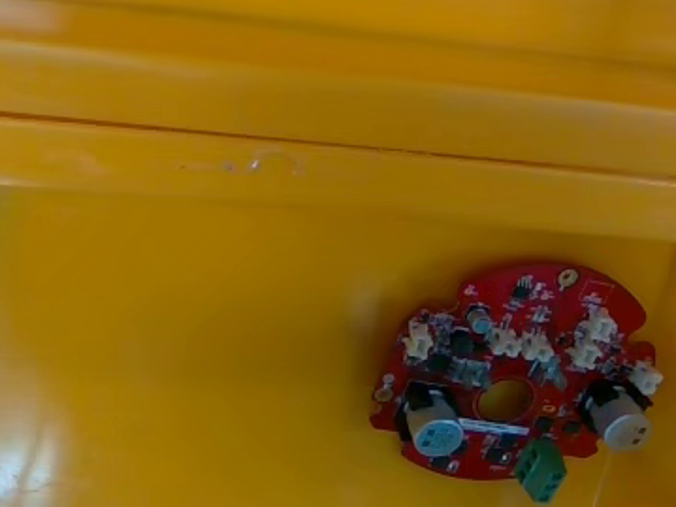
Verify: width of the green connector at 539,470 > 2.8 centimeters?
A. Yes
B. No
B.
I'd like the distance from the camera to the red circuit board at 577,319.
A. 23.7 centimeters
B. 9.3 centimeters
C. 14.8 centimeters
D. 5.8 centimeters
A.
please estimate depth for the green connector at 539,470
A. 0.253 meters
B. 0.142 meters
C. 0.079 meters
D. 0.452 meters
A.
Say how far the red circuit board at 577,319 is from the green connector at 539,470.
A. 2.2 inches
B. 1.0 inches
A.
